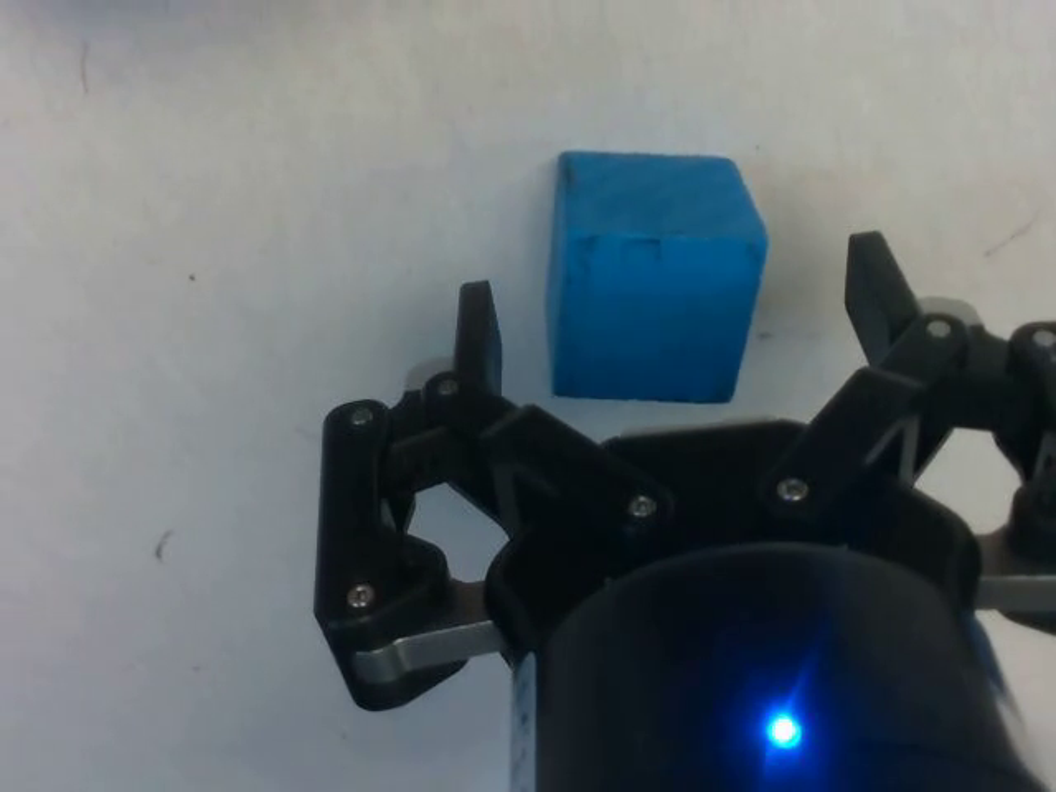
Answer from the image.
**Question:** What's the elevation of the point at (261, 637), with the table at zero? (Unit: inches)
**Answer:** about 0.0 inches

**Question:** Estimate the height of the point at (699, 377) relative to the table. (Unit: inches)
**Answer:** about 2.0 inches

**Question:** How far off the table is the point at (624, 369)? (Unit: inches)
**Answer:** about 2.0 inches

